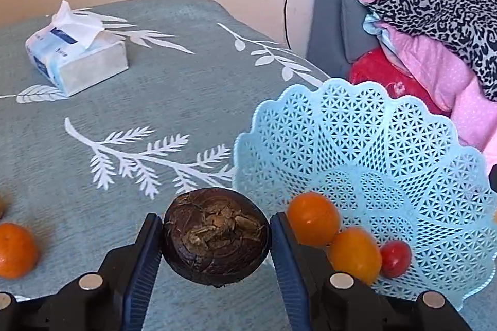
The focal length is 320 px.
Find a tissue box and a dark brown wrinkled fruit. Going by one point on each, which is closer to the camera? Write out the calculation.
Tissue box: pixel (78, 55), depth ≈ 32.2 cm
Dark brown wrinkled fruit: pixel (216, 242), depth ≈ 10.4 cm
Compare the depths: 10.4 < 32.2
Closer to the camera: dark brown wrinkled fruit
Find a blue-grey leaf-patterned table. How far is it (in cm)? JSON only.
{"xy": [116, 120], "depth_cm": 30.9}
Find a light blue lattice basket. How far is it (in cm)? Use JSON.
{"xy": [398, 161], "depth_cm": 25.8}
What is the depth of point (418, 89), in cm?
112.7
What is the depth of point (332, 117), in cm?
27.4
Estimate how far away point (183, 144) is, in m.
0.291
